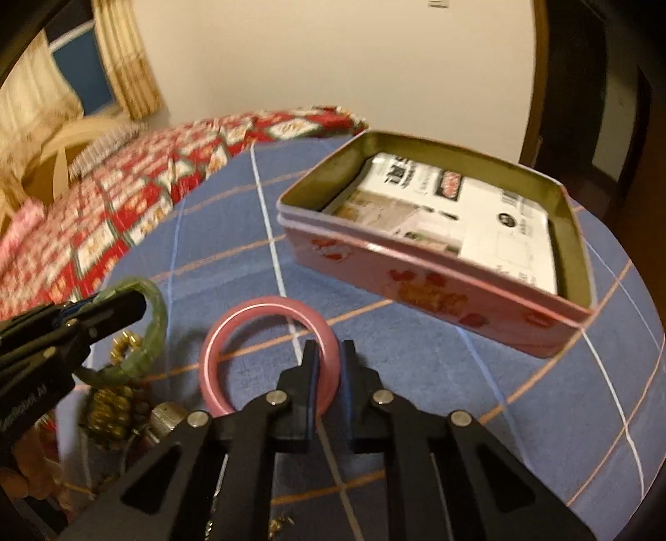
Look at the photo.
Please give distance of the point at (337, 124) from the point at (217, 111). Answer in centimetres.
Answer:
About 191.4 cm.
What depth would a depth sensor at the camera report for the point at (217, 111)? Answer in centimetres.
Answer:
About 164.8 cm.
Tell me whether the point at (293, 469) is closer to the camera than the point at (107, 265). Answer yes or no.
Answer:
Yes.
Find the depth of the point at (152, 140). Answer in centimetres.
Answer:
About 75.9 cm.
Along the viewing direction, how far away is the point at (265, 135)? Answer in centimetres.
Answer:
About 37.8 cm.
